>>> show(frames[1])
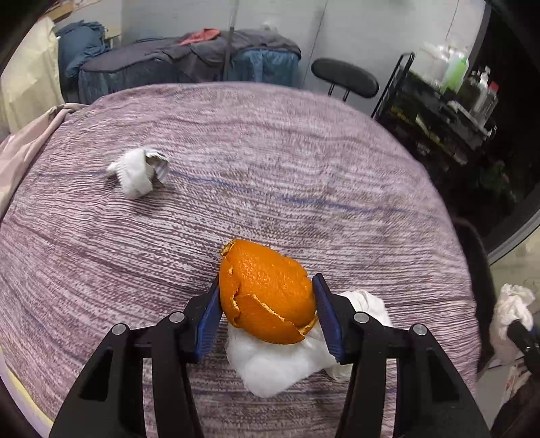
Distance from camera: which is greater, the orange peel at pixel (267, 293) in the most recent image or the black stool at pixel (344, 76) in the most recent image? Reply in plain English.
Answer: When the orange peel at pixel (267, 293) in the most recent image and the black stool at pixel (344, 76) in the most recent image are compared by camera distance, the farther is the black stool.
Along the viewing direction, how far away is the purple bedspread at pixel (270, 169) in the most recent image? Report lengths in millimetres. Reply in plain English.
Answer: The camera is separated from the purple bedspread at pixel (270, 169) in the most recent image by 170mm.
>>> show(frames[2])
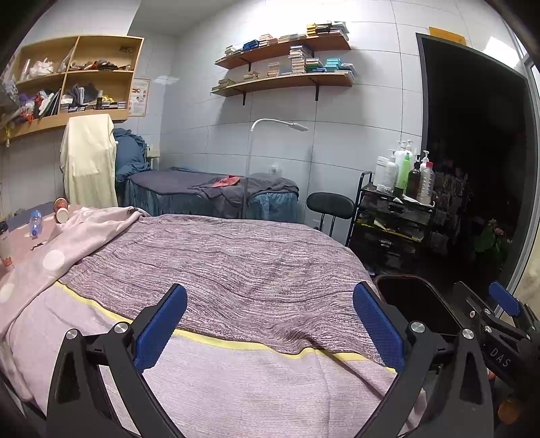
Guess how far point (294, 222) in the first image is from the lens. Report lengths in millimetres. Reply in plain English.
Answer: The z-distance from the camera to point (294, 222) in the first image is 160mm.
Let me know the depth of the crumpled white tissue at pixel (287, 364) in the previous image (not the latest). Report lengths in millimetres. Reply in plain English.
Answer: Seen from the camera, the crumpled white tissue at pixel (287, 364) in the previous image (not the latest) lies at a depth of 110mm.
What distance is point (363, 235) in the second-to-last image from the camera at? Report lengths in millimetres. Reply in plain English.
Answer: Point (363, 235) in the second-to-last image lies at roughly 160mm from the camera.
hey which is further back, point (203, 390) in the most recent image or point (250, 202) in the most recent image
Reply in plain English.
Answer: For point (203, 390) in the most recent image versus point (250, 202) in the most recent image, the deeper object is point (250, 202) in the most recent image.
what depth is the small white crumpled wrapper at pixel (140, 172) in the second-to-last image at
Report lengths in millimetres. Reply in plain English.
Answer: Relative to the camera, the small white crumpled wrapper at pixel (140, 172) in the second-to-last image sits at a depth of 112mm.
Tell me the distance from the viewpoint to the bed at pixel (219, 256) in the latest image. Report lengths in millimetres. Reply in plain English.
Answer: The bed at pixel (219, 256) in the latest image has a depth from the camera of 421mm.
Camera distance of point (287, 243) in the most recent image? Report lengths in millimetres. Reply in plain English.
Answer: The camera sees point (287, 243) in the most recent image at a depth of 486mm.
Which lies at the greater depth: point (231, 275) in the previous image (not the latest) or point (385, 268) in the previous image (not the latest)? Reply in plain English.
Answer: Of point (231, 275) in the previous image (not the latest) and point (385, 268) in the previous image (not the latest), the more remote from the camera is point (385, 268) in the previous image (not the latest).
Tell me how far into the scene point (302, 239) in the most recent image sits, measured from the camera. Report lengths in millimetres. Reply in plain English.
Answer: The distance between the lens and point (302, 239) in the most recent image is 499mm.
